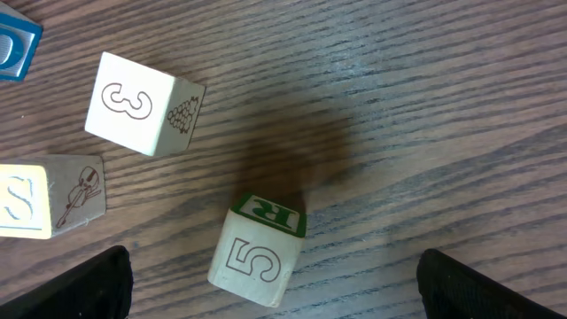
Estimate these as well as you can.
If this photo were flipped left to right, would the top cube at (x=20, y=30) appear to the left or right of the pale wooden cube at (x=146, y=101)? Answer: right
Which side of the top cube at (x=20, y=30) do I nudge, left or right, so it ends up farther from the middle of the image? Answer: right
